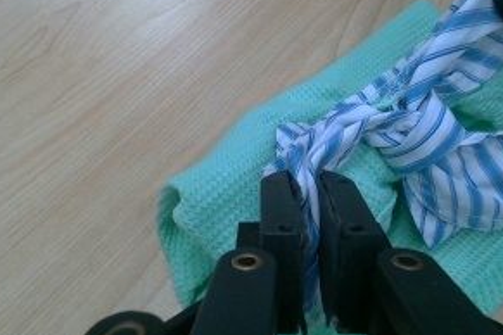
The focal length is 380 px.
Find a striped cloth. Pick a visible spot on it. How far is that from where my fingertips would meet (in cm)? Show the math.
Where the fingertips would meet: pixel (296, 206), depth ≈ 11.4 cm
Striped cloth: pixel (474, 175), depth ≈ 11.3 cm
Ahead = object depth − fingertip depth = 11.3 − 11.4 = -0.1 cm
Right of the fingertips ≈ 5.4 cm
Down from the fingertips ≈ -0.9 cm
Straight-line distance = √(ahead² + right² + down²) = √((-0.1)² + 5.4² + (-0.9)²) = 5.5 cm
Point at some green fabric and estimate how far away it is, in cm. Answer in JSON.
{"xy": [210, 195], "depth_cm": 11.3}
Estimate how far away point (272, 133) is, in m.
0.139
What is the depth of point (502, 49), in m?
0.116
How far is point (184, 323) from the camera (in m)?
0.066
